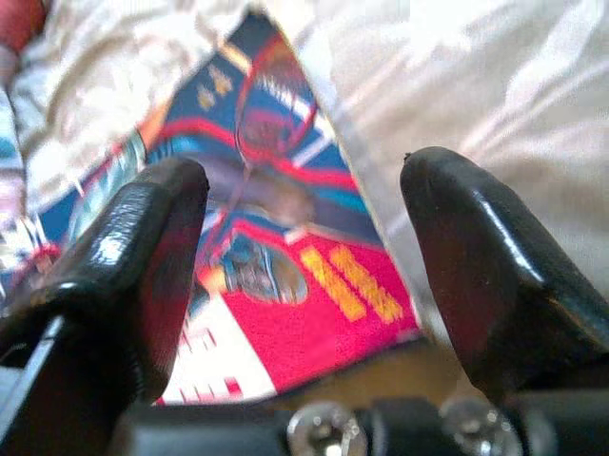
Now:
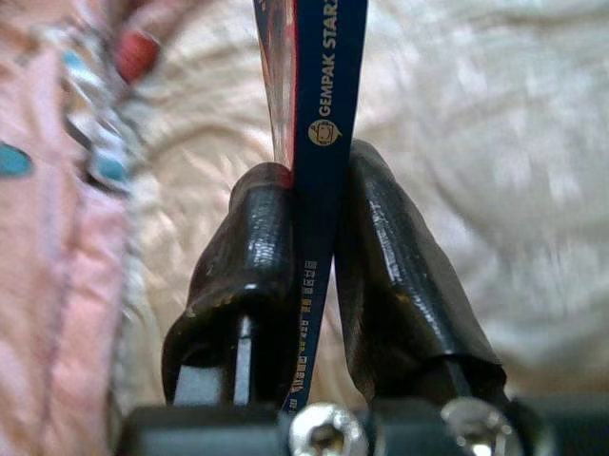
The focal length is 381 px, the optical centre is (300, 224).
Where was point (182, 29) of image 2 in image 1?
out of view
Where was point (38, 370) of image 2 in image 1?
out of view
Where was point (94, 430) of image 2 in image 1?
out of view
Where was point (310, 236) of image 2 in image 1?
moved
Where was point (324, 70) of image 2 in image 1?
moved
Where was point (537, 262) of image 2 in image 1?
out of view
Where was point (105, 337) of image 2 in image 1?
out of view
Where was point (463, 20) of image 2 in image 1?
out of view
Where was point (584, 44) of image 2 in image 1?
out of view
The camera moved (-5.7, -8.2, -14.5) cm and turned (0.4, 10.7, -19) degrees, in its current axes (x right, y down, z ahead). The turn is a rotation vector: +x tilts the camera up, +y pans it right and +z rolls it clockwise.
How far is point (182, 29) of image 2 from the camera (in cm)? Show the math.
Same point in image 1: out of view, so can't triangulate
Estimated depth ≈ 50.3 cm
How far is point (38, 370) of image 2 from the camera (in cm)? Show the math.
Same point in image 1: out of view, so can't triangulate
Estimated depth ≈ 29.1 cm
